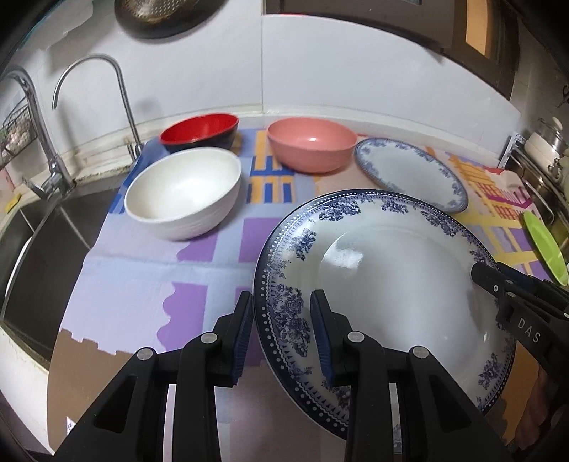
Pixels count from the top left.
<question>Which is closer to the camera if you compare the white bowl seen at (183, 197) and the large blue-patterned plate seen at (384, 281)?
A. the white bowl B. the large blue-patterned plate</question>
<answer>B</answer>
<question>Given 50 cm, is the surface at (365, 194) nearer the camera than that?
A. No B. Yes</question>
<answer>B</answer>
<question>49 cm: is the red bowl seen at (199, 132) farther than that from the camera?
A. No B. Yes</question>
<answer>A</answer>
<question>depth of the surface at (182, 173)
A. 51.3 cm B. 10.9 cm C. 111.1 cm D. 23.7 cm</question>
<answer>D</answer>
<question>What's the depth of the surface at (196, 199) in this frame?
A. 88.6 cm B. 46.0 cm C. 12.4 cm D. 23.9 cm</question>
<answer>D</answer>
<question>Camera distance of the surface at (265, 391)?
A. 12.4 cm B. 7.2 cm C. 4.2 cm</question>
<answer>A</answer>
<question>Next: the surface at (111, 273) or the surface at (287, 342), which is closer to the camera?
A. the surface at (111, 273) B. the surface at (287, 342)</question>
<answer>B</answer>
